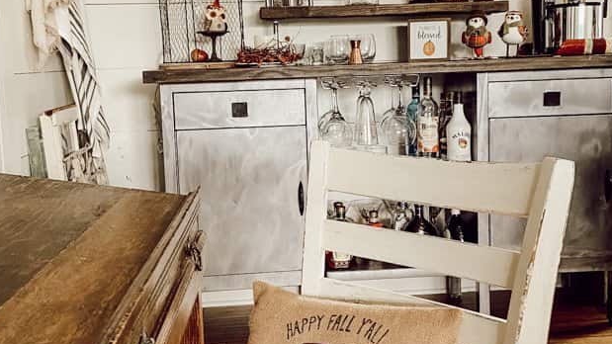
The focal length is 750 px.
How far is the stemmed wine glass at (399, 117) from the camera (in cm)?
322.3
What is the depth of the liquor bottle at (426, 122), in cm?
302.3
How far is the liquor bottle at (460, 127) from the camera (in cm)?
294.5
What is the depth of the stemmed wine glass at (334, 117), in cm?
310.7
